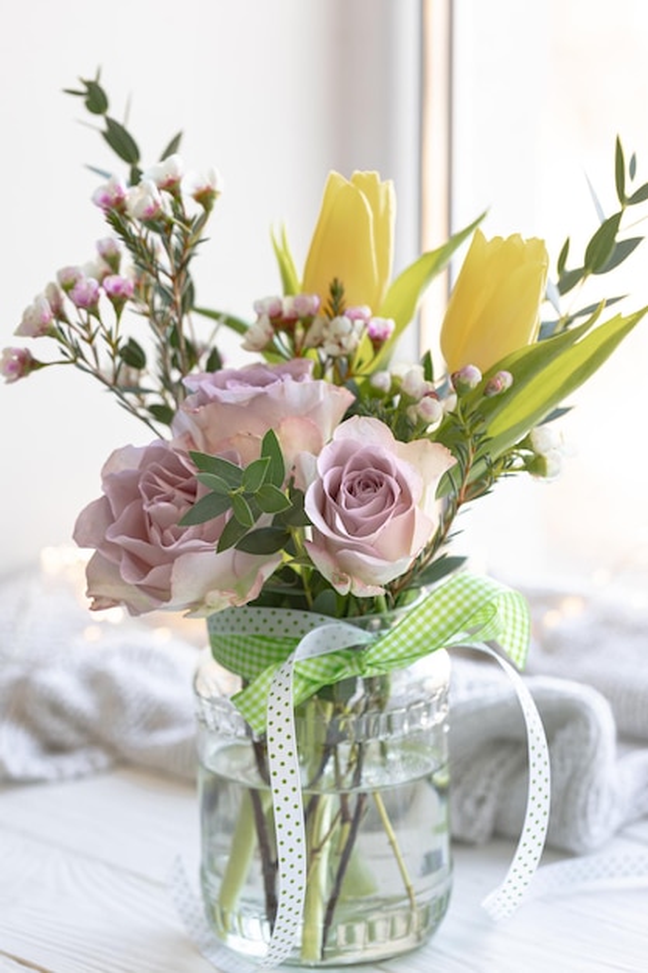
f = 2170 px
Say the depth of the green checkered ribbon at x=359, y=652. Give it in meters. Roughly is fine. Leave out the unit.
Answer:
0.83
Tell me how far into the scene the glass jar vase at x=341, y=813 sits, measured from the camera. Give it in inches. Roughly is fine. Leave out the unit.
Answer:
33
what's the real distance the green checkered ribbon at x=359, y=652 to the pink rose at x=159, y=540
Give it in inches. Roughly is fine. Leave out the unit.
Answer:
4
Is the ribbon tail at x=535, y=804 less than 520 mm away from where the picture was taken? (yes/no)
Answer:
No
